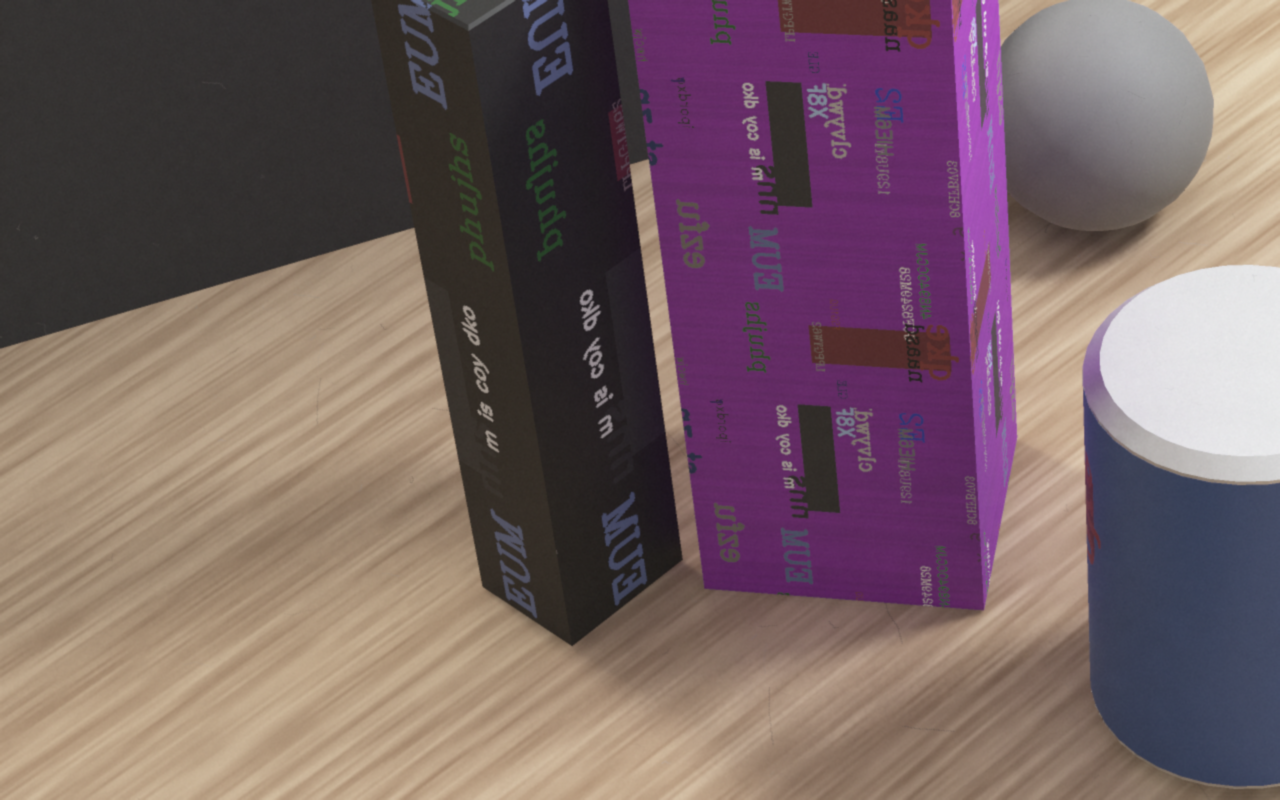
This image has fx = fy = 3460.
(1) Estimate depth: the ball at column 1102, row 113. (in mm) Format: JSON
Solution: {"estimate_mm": 955}
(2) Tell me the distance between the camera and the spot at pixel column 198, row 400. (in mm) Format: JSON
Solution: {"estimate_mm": 987}
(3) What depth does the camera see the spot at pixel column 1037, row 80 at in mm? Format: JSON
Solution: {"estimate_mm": 962}
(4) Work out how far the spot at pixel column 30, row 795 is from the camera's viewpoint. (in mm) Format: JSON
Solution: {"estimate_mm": 879}
